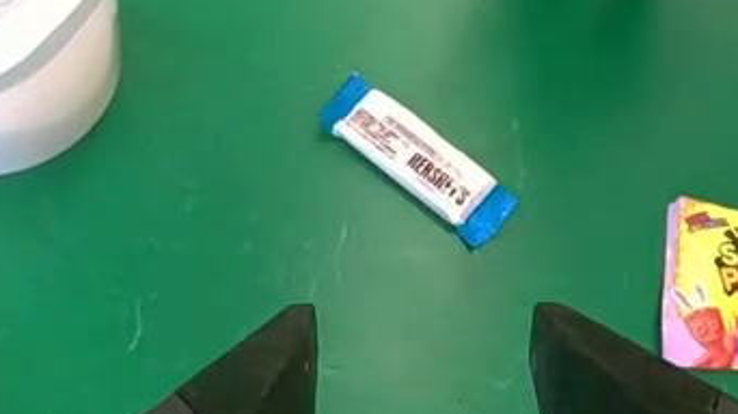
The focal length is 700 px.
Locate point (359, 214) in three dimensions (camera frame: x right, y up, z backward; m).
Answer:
(-0.004, -0.003, -0.308)

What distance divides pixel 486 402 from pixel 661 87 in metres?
0.188

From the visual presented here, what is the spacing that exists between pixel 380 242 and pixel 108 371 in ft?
0.398

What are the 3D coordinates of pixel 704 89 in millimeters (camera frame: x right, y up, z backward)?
(173, 61, -360)

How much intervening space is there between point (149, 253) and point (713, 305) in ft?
0.794

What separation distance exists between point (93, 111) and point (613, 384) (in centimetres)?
26.8

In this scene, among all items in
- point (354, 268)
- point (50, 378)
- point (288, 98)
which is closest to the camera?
point (50, 378)

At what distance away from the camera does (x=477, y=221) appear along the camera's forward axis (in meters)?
0.308

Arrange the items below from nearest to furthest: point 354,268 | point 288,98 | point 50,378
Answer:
point 50,378
point 354,268
point 288,98

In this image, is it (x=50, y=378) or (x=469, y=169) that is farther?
(x=469, y=169)

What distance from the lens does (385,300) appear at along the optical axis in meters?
0.294

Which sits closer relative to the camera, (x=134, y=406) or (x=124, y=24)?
(x=134, y=406)

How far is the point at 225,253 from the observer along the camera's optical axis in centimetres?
29.3

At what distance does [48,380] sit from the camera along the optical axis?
0.264 metres

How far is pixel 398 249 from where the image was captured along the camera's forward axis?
30.4 centimetres

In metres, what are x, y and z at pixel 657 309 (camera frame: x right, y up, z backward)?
(0.128, -0.045, -0.308)

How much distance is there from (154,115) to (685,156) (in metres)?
0.253

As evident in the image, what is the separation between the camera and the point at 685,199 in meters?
0.325

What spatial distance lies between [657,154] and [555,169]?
0.054 metres

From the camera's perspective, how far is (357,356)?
28.3cm

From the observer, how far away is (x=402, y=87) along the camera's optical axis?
0.337m

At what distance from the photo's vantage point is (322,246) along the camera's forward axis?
0.300 metres
